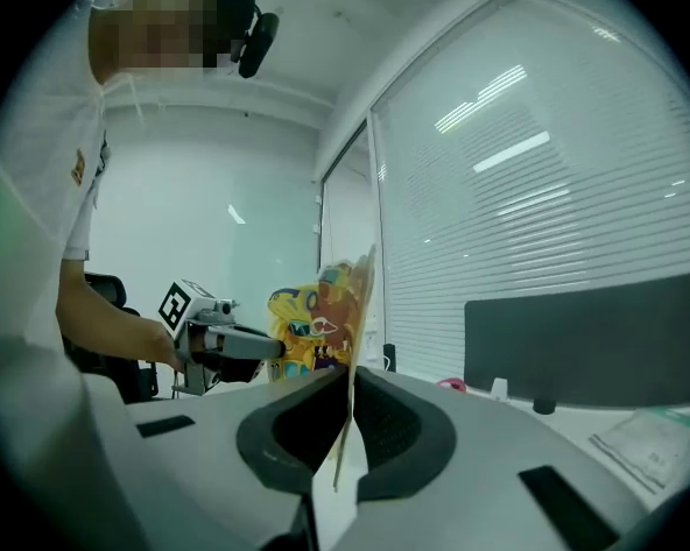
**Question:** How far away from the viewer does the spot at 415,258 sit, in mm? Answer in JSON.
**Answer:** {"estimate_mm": 662}

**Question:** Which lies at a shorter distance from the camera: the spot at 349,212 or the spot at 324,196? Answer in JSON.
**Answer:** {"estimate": "spot at 324,196"}

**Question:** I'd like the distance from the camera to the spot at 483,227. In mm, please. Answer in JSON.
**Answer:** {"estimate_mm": 433}

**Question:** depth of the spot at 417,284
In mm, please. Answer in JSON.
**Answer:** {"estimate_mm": 642}

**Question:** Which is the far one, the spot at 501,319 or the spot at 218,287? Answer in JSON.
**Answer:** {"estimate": "spot at 218,287"}

